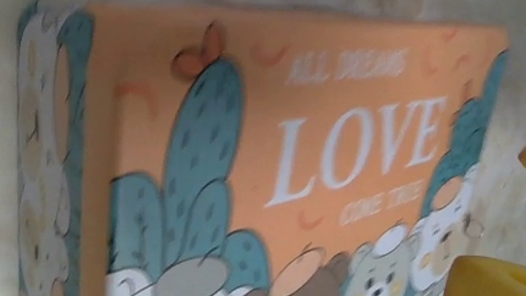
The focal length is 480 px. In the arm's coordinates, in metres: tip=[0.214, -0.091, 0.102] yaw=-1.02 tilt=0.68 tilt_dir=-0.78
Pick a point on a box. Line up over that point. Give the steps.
Box: at (307, 159)
Spot straight below the gripper: (154, 235)
Offset right in the picture: about 0.049 m
Offset up in the picture: about 0.007 m
Picture right, in the arm's axes = (cos(yaw), sin(yaw)) = (cos(-1.02), sin(-1.02)) = (0.523, -0.852)
Picture up, in the arm's axes = (-sin(yaw), cos(yaw)) = (0.852, 0.523)
Move = offset right * picture right + offset up * picture up = 0.049 * (0.523, -0.852) + 0.007 * (0.852, 0.523) = (0.032, -0.038) m
Target = tip + move = (0.214, -0.091) + (0.032, -0.038) = (0.246, -0.129) m
Distance to move = sqrt(0.032^2 + (-0.038)^2) = 0.050 m
Lined up already (within 0.02 m)? 0.050 >= 0.02, so no
